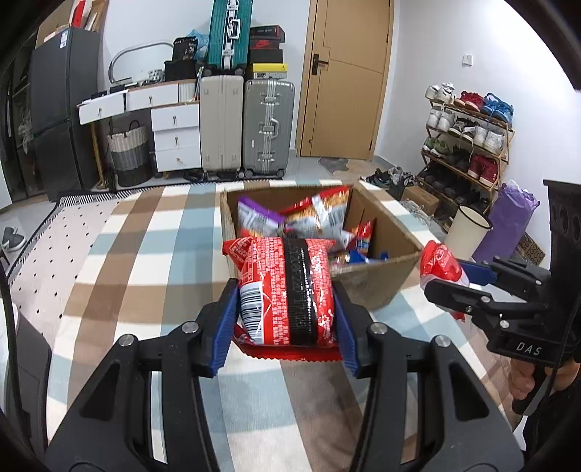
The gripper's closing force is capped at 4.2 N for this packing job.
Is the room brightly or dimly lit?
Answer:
Brightly lit
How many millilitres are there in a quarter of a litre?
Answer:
There are 250 millilitres in a quarter of a litre.
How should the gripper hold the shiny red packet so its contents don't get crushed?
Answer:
Gently, with light pressure
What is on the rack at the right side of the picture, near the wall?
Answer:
It holds several pairs of shoes.
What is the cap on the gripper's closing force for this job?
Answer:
The closing force is capped at 4.2 N.
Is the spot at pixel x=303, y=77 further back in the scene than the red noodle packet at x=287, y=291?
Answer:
Yes.
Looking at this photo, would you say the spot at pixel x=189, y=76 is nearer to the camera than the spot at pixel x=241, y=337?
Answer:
No.
